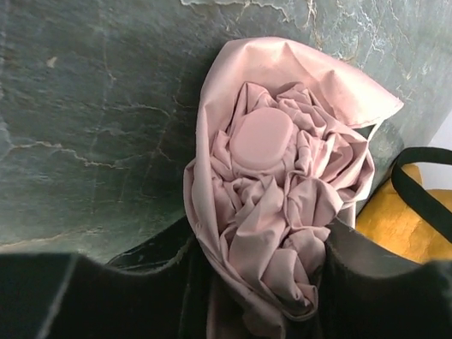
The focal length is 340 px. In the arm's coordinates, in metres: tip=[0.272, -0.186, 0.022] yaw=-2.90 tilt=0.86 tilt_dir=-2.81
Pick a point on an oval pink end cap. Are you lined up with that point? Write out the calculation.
Oval pink end cap: pixel (258, 141)
Where the gripper would land, going straight down: (234, 177)
Gap right in the picture ≈ -0.013 m (as if seen from straight overhead; perspective puts the point's pixel right of the landing spot)
Gap up in the picture ≈ 0.049 m
Picture right, in the arm's axes = (cos(yaw), sin(yaw)) = (cos(-2.90), sin(-2.90)) = (-0.971, -0.239)
Picture up, in the arm's axes = (-sin(yaw), cos(yaw)) = (0.239, -0.971)
Move = gap right * picture right + gap up * picture up = -0.013 * (-0.971, -0.239) + 0.049 * (0.239, -0.971) = (0.024, -0.044) m
New position = tip + move = (0.272, -0.186) + (0.024, -0.044) = (0.296, -0.230) m
Distance to move = sqrt(0.024^2 + (-0.044)^2) = 0.050 m
Lined up (within 0.02 m)? 0.050 >= 0.02, so no
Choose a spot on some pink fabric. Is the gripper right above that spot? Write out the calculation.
Pink fabric: pixel (263, 197)
Where the gripper would land, going straight down: (234, 177)
Gap right in the picture ≈ -0.025 m (as if seen from straight overhead; perspective puts the point's pixel right of the landing spot)
Gap up in the picture ≈ 0.044 m (as if seen from straight overhead; perspective puts the point's pixel below the landing spot)
Picture right, in the arm's axes = (cos(yaw), sin(yaw)) = (cos(-2.90), sin(-2.90)) = (-0.971, -0.239)
Picture up, in the arm's axes = (-sin(yaw), cos(yaw)) = (0.239, -0.971)
Move = gap right * picture right + gap up * picture up = -0.025 * (-0.971, -0.239) + 0.044 * (0.239, -0.971) = (0.035, -0.037) m
New position = tip + move = (0.272, -0.186) + (0.035, -0.037) = (0.307, -0.223) m
Distance to move = sqrt(0.035^2 + (-0.037)^2) = 0.051 m
Lined up (within 0.02 m)? 0.051 >= 0.02, so no
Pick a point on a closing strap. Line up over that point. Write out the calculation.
Closing strap: pixel (432, 211)
Where the gripper would land, going straight down: (234, 177)
Gap right in the picture ≈ 0.272 m
Gap up in the picture ≈ -0.254 m
Picture right, in the arm's axes = (cos(yaw), sin(yaw)) = (cos(-2.90), sin(-2.90)) = (-0.971, -0.239)
Picture up, in the arm's axes = (-sin(yaw), cos(yaw)) = (0.239, -0.971)
Move = gap right * picture right + gap up * picture up = 0.272 * (-0.971, -0.239) + (-0.254) * (0.239, -0.971) = (-0.325, 0.182) m
New position = tip + move = (0.272, -0.186) + (-0.325, 0.182) = (-0.053, -0.004) m
Distance to move = sqrt((-0.325)^2 + 0.182^2) = 0.372 m
Lined up before moving (within 0.02 m)? 0.372 >= 0.02, so no
